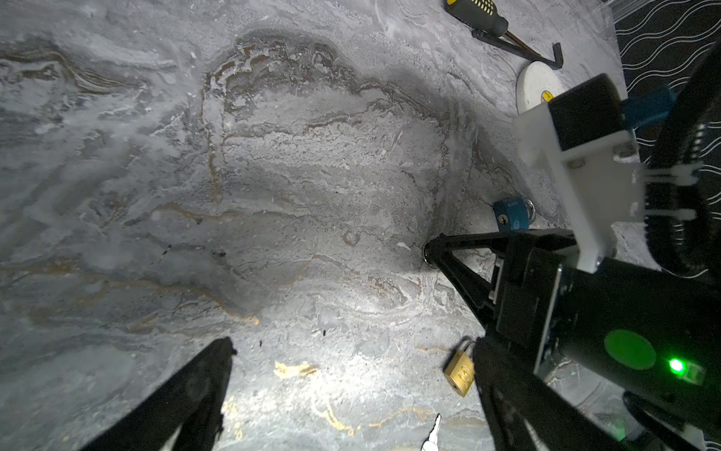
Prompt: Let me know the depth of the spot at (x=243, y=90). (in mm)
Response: 176 mm

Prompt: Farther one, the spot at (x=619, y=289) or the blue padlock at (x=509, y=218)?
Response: the blue padlock at (x=509, y=218)

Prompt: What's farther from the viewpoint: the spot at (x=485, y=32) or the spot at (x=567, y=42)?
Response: the spot at (x=567, y=42)

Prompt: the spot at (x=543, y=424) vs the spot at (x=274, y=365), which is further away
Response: the spot at (x=274, y=365)

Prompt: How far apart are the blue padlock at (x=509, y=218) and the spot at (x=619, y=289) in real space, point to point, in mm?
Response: 153 mm

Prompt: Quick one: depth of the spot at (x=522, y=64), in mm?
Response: 348 mm

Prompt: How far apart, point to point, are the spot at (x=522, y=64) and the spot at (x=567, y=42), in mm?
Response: 166 mm

